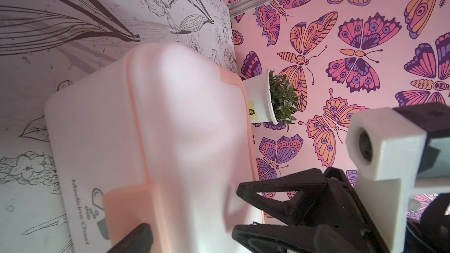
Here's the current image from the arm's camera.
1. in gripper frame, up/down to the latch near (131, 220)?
0.2 inches up
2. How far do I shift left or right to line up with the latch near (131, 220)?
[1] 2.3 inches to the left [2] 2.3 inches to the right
[1] 2.3 inches to the left
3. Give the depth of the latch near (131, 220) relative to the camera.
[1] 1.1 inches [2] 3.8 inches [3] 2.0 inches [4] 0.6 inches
[2] 3.8 inches
